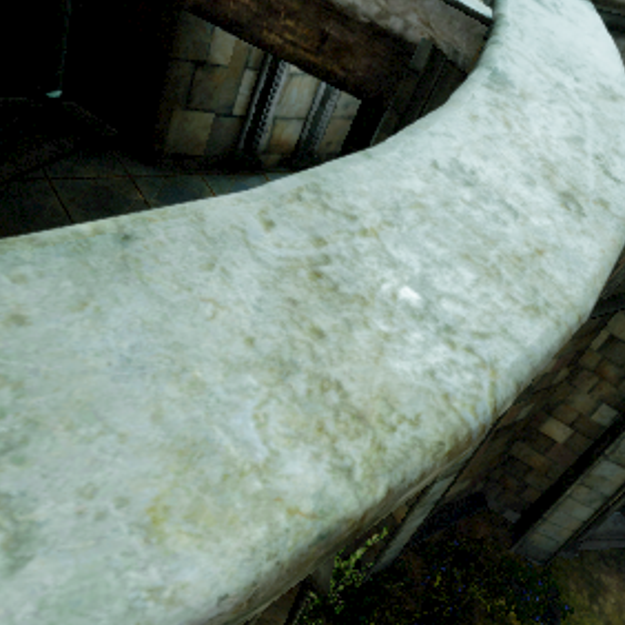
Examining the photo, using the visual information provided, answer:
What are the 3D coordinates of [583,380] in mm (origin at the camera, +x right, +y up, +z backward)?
(5076, -1275, -12601)

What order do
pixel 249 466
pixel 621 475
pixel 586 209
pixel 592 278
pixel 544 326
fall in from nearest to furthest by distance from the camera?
pixel 249 466 < pixel 544 326 < pixel 592 278 < pixel 586 209 < pixel 621 475

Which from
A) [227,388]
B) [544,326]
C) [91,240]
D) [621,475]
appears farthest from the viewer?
[621,475]

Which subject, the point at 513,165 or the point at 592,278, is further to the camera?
the point at 513,165

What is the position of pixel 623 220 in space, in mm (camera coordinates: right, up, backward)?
(1143, 332, -2504)

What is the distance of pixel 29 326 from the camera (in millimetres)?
1299

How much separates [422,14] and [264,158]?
6668 millimetres

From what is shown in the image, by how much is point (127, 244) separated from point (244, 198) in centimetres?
36

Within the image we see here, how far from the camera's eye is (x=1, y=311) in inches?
51.3

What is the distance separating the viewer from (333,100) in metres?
9.97

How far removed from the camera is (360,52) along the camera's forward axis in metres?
3.81

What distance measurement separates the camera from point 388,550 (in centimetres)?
1226

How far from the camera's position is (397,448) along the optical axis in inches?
54.3

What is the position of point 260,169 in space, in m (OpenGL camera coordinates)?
(-0.66, 1.93, -10.25)

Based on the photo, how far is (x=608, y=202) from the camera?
255 centimetres

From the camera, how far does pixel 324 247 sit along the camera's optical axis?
1752 mm

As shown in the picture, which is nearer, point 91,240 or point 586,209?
point 91,240

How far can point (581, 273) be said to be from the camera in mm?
2124

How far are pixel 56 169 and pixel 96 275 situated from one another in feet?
25.8

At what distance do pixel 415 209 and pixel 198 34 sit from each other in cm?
706

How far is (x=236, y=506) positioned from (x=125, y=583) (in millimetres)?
214

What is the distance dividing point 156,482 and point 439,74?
2962 millimetres

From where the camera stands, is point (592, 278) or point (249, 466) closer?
point (249, 466)
